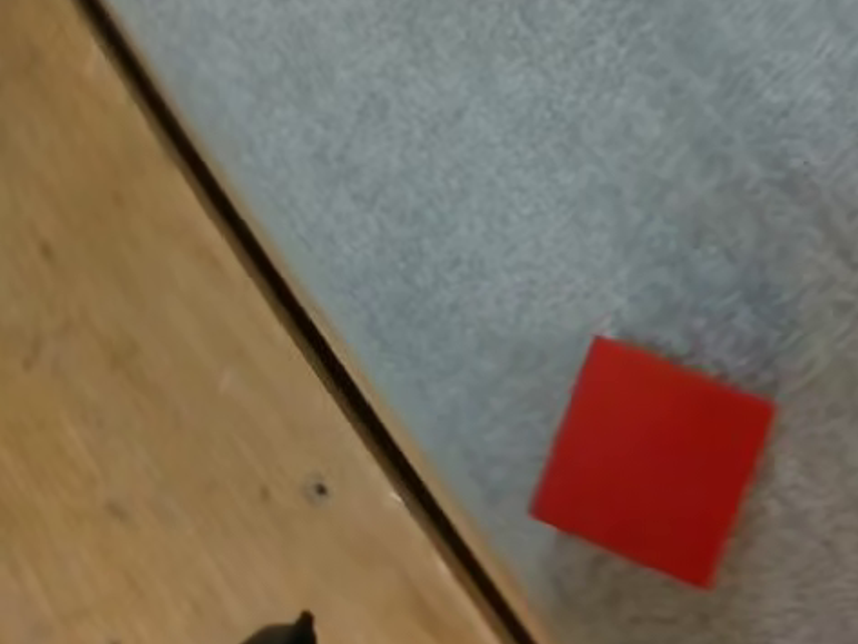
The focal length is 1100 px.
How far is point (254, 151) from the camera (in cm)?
27.6
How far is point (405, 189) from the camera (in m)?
0.269
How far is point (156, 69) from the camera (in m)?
0.280
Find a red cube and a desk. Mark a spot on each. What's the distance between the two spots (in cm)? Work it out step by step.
Red cube: pixel (653, 459), depth ≈ 22.0 cm
Desk: pixel (138, 385), depth ≈ 28.3 cm
Offset across the image ≈ 12.8 cm
Depth offset = 28.3 - 22.0 = 6.3 cm
Total distance = sqrt(offset across the image^2 + depth offset^2) = sqrt(12.8^2 + 6.3^2) = 14.3 cm
